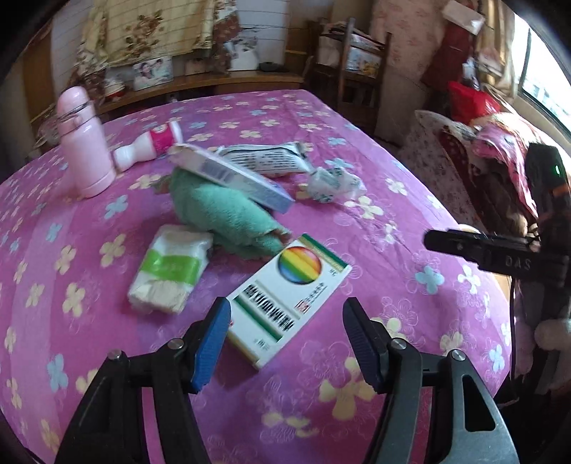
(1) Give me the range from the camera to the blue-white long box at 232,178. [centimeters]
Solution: Close to 17.4 cm.
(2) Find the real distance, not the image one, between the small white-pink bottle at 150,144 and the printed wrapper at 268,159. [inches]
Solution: ~7.3 in
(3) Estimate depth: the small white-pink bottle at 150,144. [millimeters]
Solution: That's 256 mm.
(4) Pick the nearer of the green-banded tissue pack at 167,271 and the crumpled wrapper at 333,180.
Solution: That would be the green-banded tissue pack.
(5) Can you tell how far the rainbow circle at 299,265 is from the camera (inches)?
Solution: Roughly 6.4 in.
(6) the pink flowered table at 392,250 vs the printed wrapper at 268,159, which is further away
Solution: The printed wrapper is further away.
